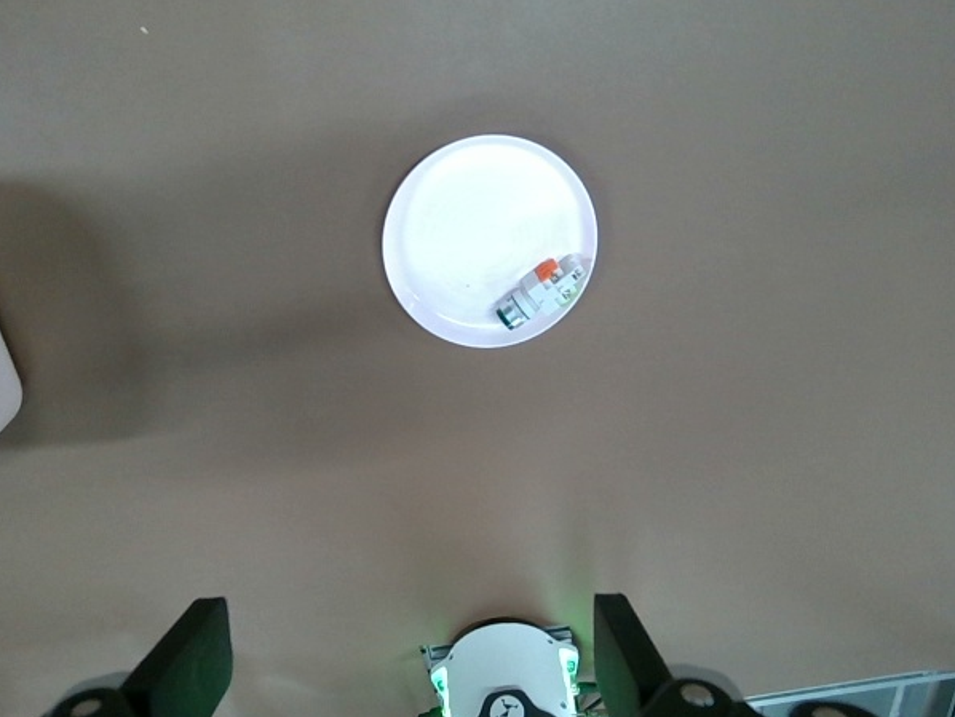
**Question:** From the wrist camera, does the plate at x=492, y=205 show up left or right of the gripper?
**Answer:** right

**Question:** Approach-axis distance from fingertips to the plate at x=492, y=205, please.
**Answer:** 38.5 cm

